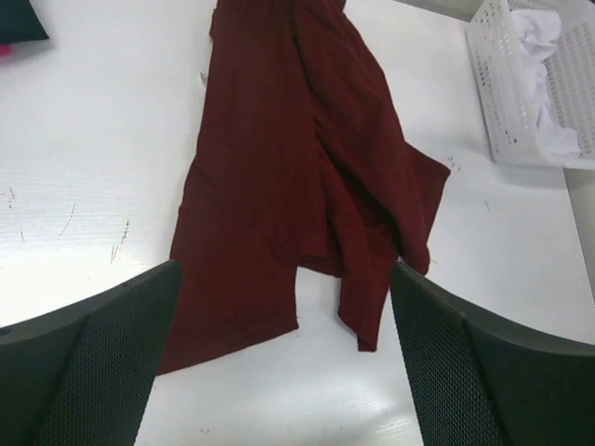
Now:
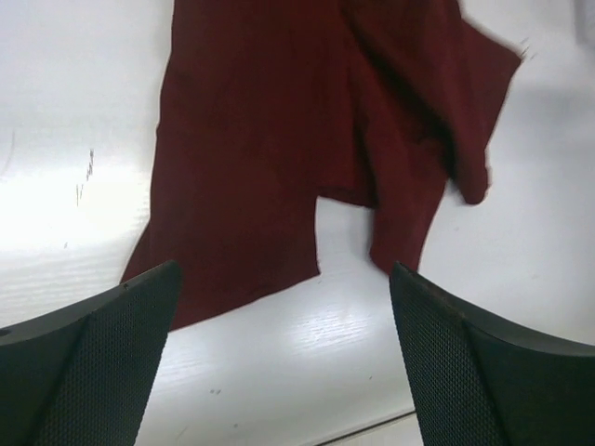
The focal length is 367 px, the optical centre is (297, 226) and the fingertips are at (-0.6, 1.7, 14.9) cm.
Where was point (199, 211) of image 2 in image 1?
[205, 271]
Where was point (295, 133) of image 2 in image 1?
[282, 215]
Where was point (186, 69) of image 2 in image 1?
[205, 166]
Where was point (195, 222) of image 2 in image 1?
[201, 279]
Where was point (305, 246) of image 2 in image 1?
[287, 303]
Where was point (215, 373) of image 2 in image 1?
[205, 414]
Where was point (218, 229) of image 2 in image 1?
[219, 286]
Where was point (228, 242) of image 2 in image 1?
[225, 296]
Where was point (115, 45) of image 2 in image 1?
[156, 149]
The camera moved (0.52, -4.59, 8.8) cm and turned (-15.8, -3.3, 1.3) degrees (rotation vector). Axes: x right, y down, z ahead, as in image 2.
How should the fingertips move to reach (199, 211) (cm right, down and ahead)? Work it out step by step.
In image 1: (205, 271)
Lens distortion: small
With the camera's turn undone = (205, 271) rotated by (15.8, 3.3, -1.3) degrees = (227, 171)
Parallax in y = 171 - 211 = -40 px
Pixels from centre = 171 - 226 = -55 px
Depth = (focal length * move down - pixels from centre * move ahead) / parallax = (367 * (-4.59) - (-55) * 8.8) / (-40) = (-1684.53 - (-484)) / (-40) = -1200.53 / (-40) = 30.0 cm
Right of the camera = (x - centre x) * depth / focal length = (199 - 297) * 30.0 / 367 = -8.0 cm
Down from the camera = (y - centre y) * depth / focal length = (211 - 226) * 30.0 / 367 = -1.2 cm
From the fingertips = (right, down, depth) - fingertips = (-8.0, -1.2, 30.0) - (-0.6, 1.7, 14.9) = (-7.4, -2.9, 15.1) cm
Would closing now pinch that exact spot? no
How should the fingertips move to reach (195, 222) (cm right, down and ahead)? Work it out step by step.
In image 1: (201, 279)
Lens distortion: small
With the camera's turn undone = (201, 279) rotated by (15.8, 3.3, -1.3) degrees = (224, 179)
Parallax in y = 179 - 222 = -43 px
Pixels from centre = 179 - 226 = -47 px
Depth = (focal length * move down - pixels from centre * move ahead) / parallax = (367 * (-4.59) - (-47) * 8.8) / (-43) = (-1684.53 - (-413.6)) / (-43) = -1270.93 / (-43) = 29.6 cm
Right of the camera = (x - centre x) * depth / focal length = (195 - 297) * 29.6 / 367 = -8.2 cm
Down from the camera = (y - centre y) * depth / focal length = (222 - 226) * 29.6 / 367 = -0.3 cm
From the fingertips = (right, down, depth) - fingertips = (-8.2, -0.3, 29.6) - (-0.6, 1.7, 14.9) = (-7.6, -2.0, 14.7) cm
Would closing now pinch that exact spot? no
